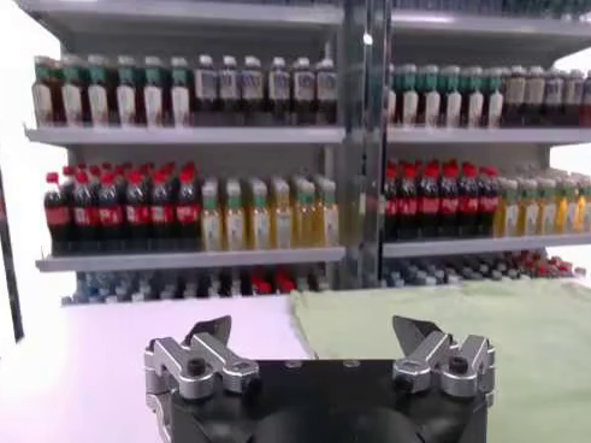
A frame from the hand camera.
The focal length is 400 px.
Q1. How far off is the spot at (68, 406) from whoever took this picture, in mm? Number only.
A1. 398

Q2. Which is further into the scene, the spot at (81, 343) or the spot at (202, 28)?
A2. spot at (202, 28)

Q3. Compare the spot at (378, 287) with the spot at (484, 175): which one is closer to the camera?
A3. spot at (378, 287)

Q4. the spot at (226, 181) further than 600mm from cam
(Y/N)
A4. Y.

